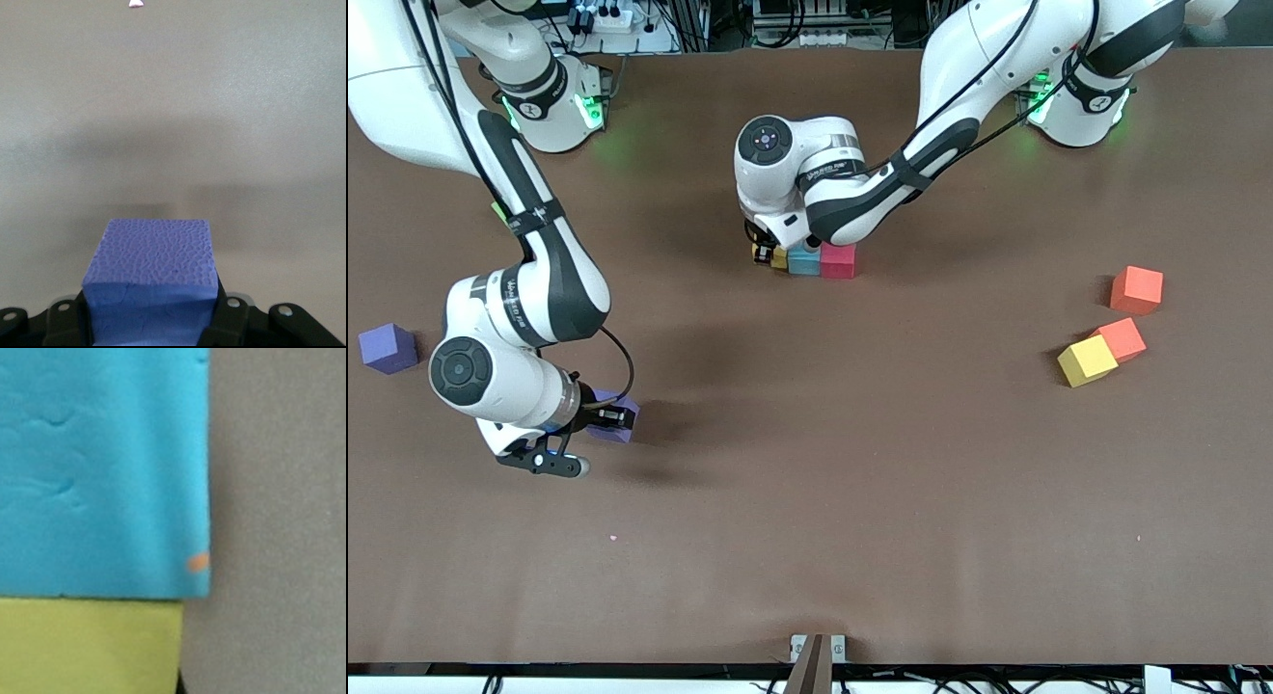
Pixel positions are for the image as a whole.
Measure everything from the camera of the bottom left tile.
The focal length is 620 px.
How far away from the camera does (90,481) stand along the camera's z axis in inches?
4.39

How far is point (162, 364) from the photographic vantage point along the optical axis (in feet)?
0.348

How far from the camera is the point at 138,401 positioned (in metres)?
0.108

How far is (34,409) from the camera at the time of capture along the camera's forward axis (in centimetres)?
10.8

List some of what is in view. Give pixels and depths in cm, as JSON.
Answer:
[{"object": "teal-blue block", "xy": [39, 432], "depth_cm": 10.9}]

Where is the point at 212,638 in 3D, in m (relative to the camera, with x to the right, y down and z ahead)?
(0.011, 0.033, 0.183)

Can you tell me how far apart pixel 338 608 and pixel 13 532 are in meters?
0.103

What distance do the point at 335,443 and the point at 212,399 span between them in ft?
0.110

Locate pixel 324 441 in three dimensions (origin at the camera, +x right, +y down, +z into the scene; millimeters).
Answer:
(38, -21, 166)

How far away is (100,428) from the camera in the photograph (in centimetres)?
10.9

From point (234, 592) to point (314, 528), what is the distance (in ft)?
0.092

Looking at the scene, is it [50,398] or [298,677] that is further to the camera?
[298,677]

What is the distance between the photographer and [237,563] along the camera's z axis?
17.6 centimetres

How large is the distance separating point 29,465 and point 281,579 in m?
0.091

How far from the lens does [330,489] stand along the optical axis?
0.558 ft

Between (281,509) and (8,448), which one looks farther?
(281,509)

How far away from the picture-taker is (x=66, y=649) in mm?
120
